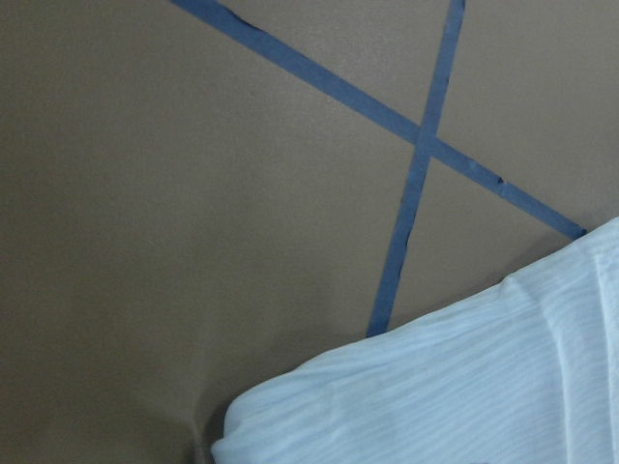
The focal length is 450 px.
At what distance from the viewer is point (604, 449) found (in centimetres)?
24.8

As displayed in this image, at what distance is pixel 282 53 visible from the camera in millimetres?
175

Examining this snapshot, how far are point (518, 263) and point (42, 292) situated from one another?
0.210 m

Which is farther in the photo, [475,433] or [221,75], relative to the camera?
[475,433]

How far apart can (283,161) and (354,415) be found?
0.101m

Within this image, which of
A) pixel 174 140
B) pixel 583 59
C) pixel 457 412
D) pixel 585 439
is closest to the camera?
pixel 174 140

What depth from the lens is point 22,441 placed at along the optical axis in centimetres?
12.8

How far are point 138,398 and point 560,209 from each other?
230mm

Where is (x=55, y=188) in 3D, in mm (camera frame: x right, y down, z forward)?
(-77, -14, 136)

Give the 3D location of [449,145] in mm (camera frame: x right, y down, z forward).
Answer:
(66, -42, 213)

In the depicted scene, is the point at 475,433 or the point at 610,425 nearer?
the point at 475,433

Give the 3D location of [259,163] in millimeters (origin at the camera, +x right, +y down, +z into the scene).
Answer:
(-19, -26, 168)

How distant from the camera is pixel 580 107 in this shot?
0.265 m

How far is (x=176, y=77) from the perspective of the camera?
15.5cm

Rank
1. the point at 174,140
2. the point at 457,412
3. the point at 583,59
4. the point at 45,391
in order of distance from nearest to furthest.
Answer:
the point at 45,391 → the point at 174,140 → the point at 457,412 → the point at 583,59

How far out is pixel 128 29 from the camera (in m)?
0.148

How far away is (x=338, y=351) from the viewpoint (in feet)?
0.562

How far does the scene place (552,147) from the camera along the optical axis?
0.250 metres

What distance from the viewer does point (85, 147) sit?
0.140 meters

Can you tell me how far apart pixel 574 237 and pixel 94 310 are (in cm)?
24.4

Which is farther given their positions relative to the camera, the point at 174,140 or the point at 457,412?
the point at 457,412

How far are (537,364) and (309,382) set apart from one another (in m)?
0.127

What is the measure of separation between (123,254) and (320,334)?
0.077m
